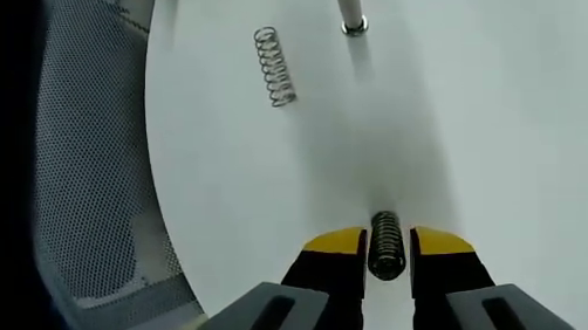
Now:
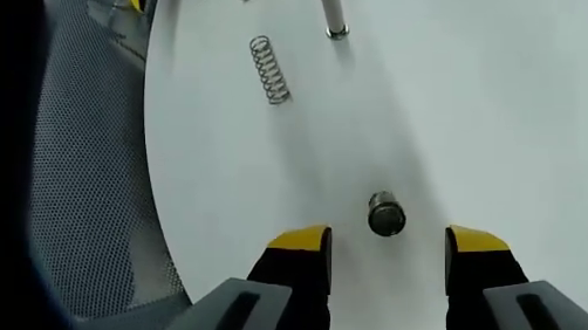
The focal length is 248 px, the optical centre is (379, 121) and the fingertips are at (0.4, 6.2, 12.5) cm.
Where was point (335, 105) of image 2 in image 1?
[345, 113]
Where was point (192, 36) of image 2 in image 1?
[196, 16]
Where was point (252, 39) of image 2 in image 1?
[257, 30]
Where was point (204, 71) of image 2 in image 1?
[205, 59]
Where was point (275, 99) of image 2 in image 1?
[279, 100]
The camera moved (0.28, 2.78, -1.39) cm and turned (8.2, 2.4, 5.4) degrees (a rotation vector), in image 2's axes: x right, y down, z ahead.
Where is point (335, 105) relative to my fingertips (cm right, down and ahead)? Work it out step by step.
Match in image 1: (345, 113)
Lens distortion: small
Corrected for the turn = (345, 113) rotated by (-8.2, -2.4, -5.4) degrees = (335, 152)
Shift in y = 152 - 105 = 47 px
Pixels from centre = 152 - 121 = 31 px
Depth = (focal length * move down - pixels from centre * move ahead) / shift = (248 * 2.78 - 31 * (-1.39)) / 47 = (689.44 - (-43.09)) / 47 = 732.53 / 47 = 15.6 cm
Right of the camera = (x - centre x) * depth / focal length = (335 - 379) * 15.6 / 248 = -2.8 cm
Down from the camera = (y - centre y) * depth / focal length = (105 - 121) * 15.6 / 248 = -1.0 cm
Offset = (right, down, depth) - fingertips = (-2.8, -1.0, 15.6) - (0.4, 6.2, 12.5) = (-3.2, -7.2, 3.1) cm
Between the fingers? no
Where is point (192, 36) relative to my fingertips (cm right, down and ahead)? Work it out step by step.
Match in image 1: (196, 16)
Lens distortion: noticeable, but triangulation still works here
Corrected for the turn = (196, 16) rotated by (-8.2, -2.4, -5.4) degrees = (181, 71)
Shift in y = 71 - 36 = 35 px
Pixels from centre = 71 - 121 = -50 px
Depth = (focal length * move down - pixels from centre * move ahead) / shift = (248 * 2.78 - (-50) * (-1.39)) / 35 = (689.44 - 69.5) / 35 = 619.94 / 35 = 17.7 cm
Right of the camera: about -17.9 cm
Down from the camera: about -8.1 cm
Offset = (right, down, depth) - fingertips = (-17.9, -8.1, 17.7) - (0.4, 6.2, 12.5) = (-18.3, -14.3, 5.2) cm
Between the fingers? no
